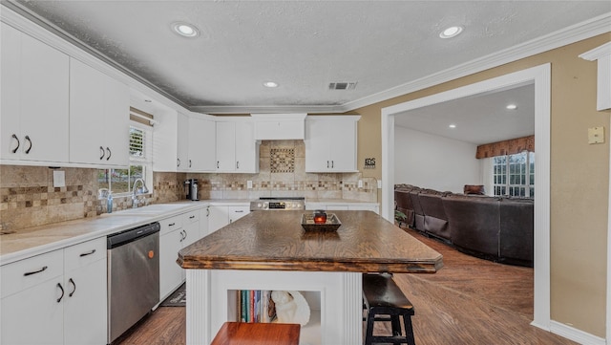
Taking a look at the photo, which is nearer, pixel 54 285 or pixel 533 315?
pixel 54 285

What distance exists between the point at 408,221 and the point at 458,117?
2695 mm

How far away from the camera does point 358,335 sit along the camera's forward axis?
116 centimetres

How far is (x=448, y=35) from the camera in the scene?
205cm

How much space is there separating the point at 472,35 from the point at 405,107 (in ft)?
4.02

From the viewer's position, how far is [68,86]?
176cm

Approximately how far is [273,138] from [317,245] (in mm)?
2881

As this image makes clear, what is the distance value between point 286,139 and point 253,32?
1.98 meters

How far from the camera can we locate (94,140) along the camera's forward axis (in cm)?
198

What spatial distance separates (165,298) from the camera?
2.56 metres

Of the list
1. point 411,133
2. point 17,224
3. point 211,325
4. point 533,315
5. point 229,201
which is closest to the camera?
point 211,325

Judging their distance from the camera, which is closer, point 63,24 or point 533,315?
point 63,24

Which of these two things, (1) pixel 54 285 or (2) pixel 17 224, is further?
(2) pixel 17 224

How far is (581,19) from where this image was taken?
6.02 ft

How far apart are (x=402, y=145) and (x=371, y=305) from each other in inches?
297

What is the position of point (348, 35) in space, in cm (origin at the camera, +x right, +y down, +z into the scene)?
(35, -109, 204)

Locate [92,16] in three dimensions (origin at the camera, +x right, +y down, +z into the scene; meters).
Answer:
(-1.48, -1.08, 1.77)

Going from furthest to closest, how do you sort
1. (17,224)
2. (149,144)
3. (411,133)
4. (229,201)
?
(411,133) → (229,201) → (149,144) → (17,224)

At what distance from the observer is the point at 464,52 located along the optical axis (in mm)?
2309

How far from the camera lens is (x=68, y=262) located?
151 cm

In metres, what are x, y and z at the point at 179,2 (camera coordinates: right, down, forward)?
(-0.81, -1.09, 1.64)

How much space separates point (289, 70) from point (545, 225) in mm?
2688

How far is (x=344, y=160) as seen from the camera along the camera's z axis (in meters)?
3.91
